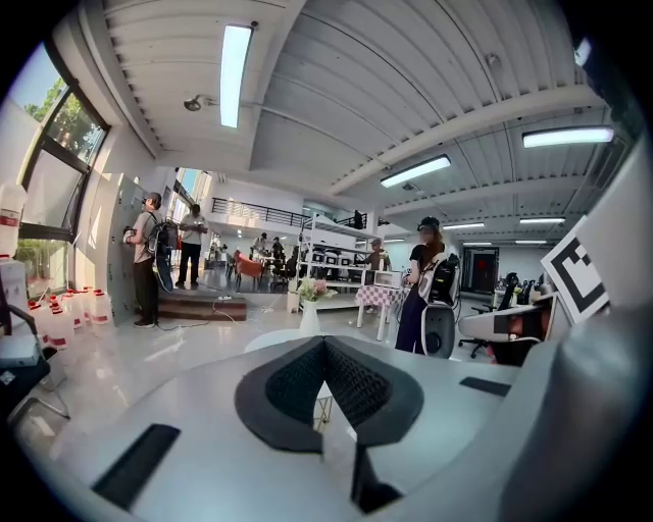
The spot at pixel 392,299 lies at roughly 199 cm from the camera.
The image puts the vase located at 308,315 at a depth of 71 cm.
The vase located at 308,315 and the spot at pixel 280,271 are 315 cm apart.
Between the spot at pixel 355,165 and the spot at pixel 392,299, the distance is 236 cm.
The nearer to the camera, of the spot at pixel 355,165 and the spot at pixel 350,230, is the spot at pixel 355,165.
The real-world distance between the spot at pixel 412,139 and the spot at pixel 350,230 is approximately 211 cm.
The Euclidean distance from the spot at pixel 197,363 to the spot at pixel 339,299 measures 296 cm.
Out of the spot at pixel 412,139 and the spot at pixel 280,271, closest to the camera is the spot at pixel 412,139.
